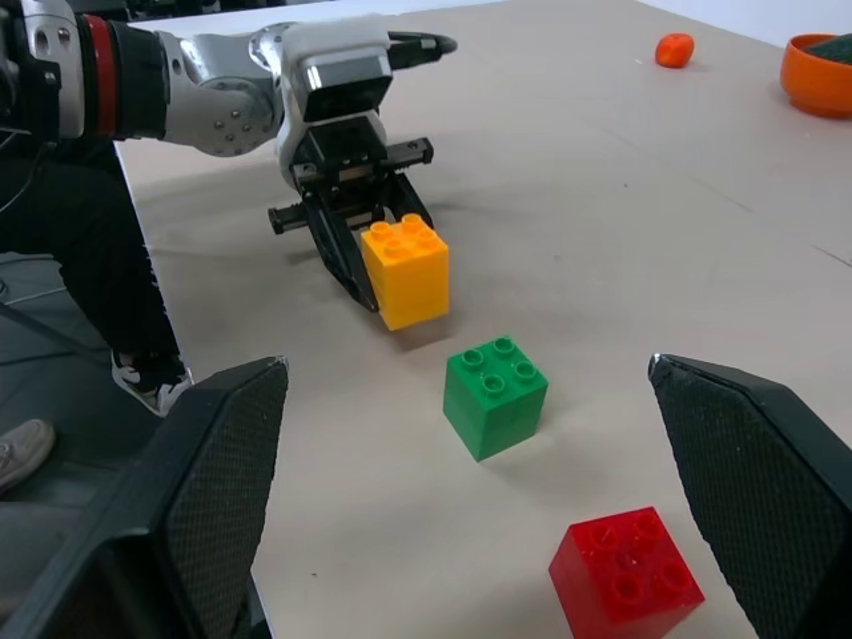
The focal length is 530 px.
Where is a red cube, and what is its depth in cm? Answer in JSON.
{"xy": [626, 585], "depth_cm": 15.5}
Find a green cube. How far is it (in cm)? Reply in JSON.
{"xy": [495, 392], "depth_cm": 20.4}
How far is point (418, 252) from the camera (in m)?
0.237
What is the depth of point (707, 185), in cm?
39.3
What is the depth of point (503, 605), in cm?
17.8
